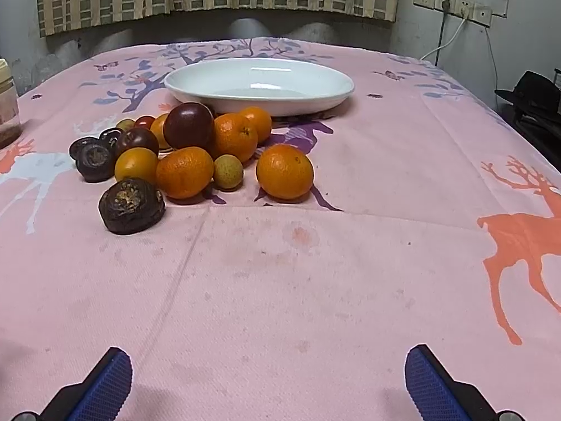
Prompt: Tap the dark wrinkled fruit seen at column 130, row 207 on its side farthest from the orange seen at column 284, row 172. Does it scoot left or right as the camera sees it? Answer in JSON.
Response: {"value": "right"}

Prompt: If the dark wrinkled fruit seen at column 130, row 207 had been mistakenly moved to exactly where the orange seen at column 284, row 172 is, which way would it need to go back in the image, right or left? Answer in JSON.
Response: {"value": "left"}

